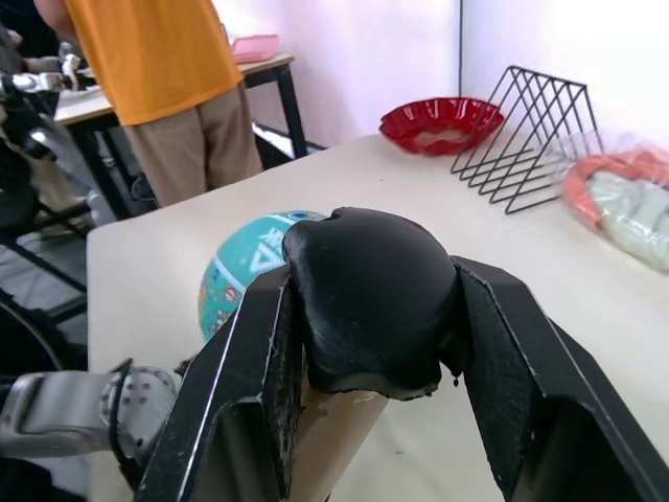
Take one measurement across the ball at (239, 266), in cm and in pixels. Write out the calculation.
Physical size ≈ 11.9 cm
Opposite edges: (198, 309), (295, 210)
Apparent size = √((295 − 198)² + (309 − 210)²) = 139 px
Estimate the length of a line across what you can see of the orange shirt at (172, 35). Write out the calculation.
Physical size ≈ 34.5 cm
Opposite edges: (92, 68), (217, 18)
Apparent size = √((217 − 92)² + (68 − 18)²) = 135 px
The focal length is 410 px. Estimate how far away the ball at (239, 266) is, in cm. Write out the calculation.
Distance = focal length × physical size ÷ apparent size = 410 × 11.9 ÷ 139 = 35.1 cm
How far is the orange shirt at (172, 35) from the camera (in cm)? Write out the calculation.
Distance = focal length × physical size ÷ apparent size = 410 × 34.5 ÷ 135 = 104.8 cm
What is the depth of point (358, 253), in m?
0.084
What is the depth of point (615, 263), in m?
0.465
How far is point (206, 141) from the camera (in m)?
1.255
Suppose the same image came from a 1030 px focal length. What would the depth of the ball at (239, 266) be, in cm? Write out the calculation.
Distance = focal length × physical size ÷ apparent size = 1030 × 11.9 ÷ 139 = 88.2 cm
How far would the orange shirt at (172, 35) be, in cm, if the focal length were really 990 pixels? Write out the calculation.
Distance = focal length × physical size ÷ apparent size = 990 × 34.5 ÷ 135 = 253.0 cm
